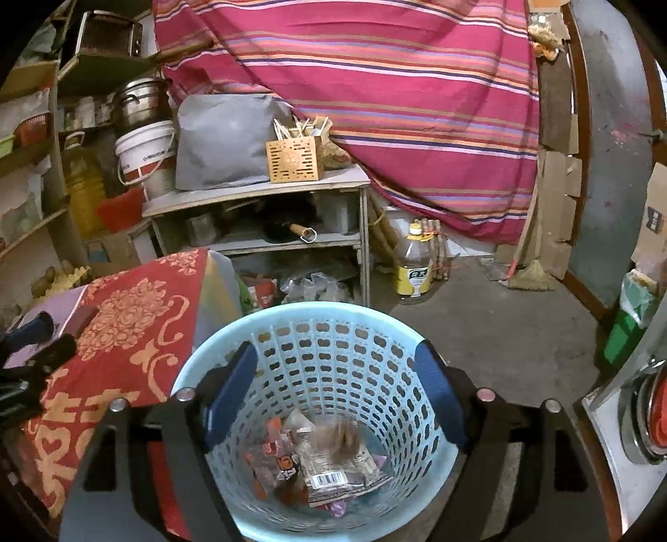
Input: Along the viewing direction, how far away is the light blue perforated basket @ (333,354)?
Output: It's roughly 31.6 cm from the lens.
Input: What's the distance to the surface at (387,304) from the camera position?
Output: Depth: 108.0 cm.
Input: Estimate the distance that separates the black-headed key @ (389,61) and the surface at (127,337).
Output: I can't tell, because I don't see any black-headed key.
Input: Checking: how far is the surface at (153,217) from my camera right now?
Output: Looks like 73.3 cm.
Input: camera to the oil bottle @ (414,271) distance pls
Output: Around 99.1 cm.
